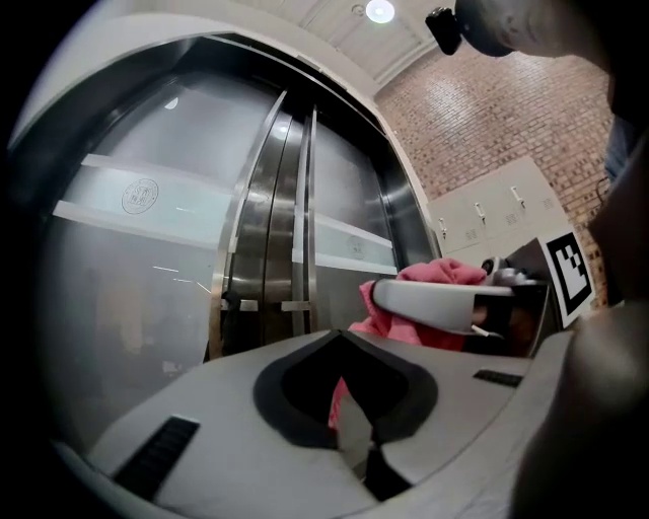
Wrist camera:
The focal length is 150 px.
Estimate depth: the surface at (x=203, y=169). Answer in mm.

Roughly 392 mm.

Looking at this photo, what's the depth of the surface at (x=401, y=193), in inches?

Roughly 42.5 in.

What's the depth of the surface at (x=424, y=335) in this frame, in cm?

Roughly 10.4 cm.

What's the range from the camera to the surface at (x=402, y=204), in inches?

Roughly 41.9 in.

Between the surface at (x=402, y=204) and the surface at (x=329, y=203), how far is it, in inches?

Roughly 25.5 in.

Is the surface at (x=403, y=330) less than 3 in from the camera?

No.

